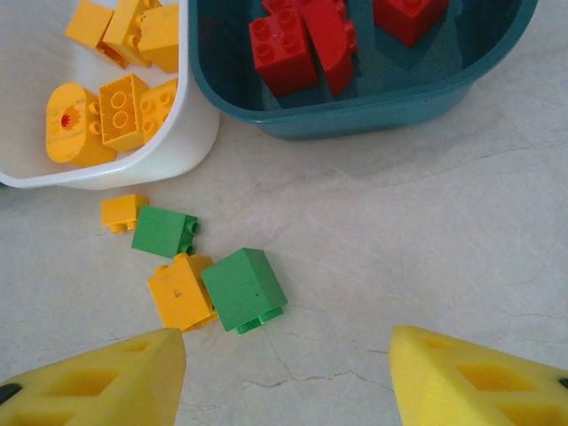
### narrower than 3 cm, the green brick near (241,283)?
No

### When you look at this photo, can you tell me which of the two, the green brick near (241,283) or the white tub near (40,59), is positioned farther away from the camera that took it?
The white tub

